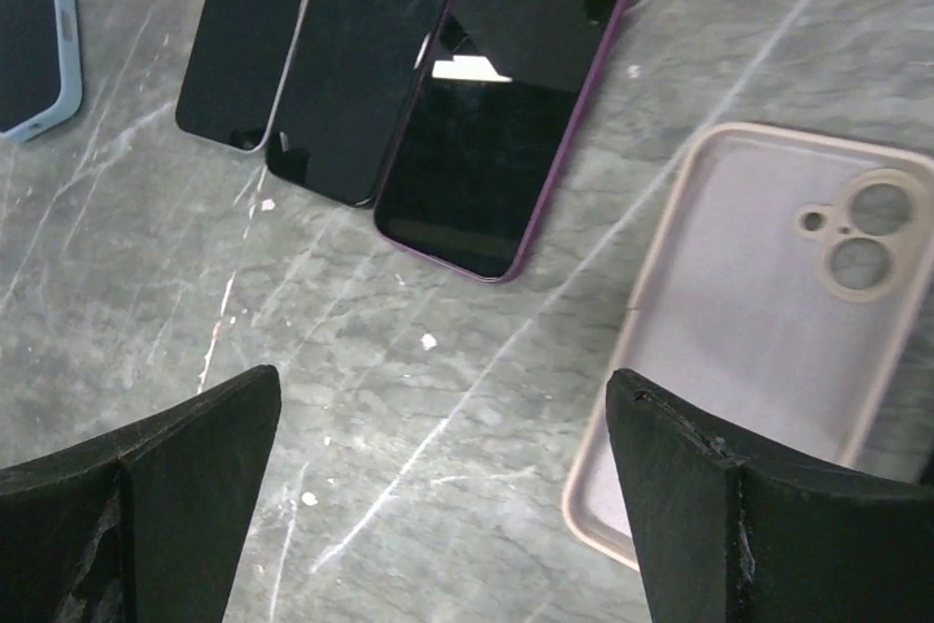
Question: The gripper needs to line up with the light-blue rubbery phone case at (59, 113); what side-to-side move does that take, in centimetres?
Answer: Left 24.1 centimetres.

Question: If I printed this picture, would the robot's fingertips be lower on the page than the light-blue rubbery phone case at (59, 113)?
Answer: Yes.

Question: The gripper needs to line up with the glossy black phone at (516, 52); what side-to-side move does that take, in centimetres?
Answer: Right 2.6 centimetres.

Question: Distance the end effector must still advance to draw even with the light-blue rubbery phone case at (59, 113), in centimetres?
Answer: 22.6 centimetres.

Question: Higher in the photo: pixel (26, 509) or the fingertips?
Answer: The fingertips.

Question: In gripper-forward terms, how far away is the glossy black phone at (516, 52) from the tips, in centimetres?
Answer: 13.4 centimetres.

